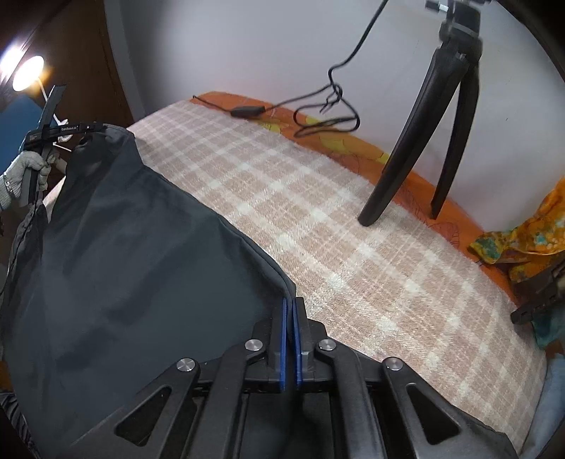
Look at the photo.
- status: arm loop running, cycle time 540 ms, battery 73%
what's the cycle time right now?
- the cycle time is 540 ms.
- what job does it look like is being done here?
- handling or folding dark fabric
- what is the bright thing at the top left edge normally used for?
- lighting up the room
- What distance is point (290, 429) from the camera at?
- 95 millimetres
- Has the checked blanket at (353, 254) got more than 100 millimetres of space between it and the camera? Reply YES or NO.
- YES
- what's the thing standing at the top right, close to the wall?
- it's a black tripod with its legs on the bed.
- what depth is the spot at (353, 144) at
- 239 millimetres
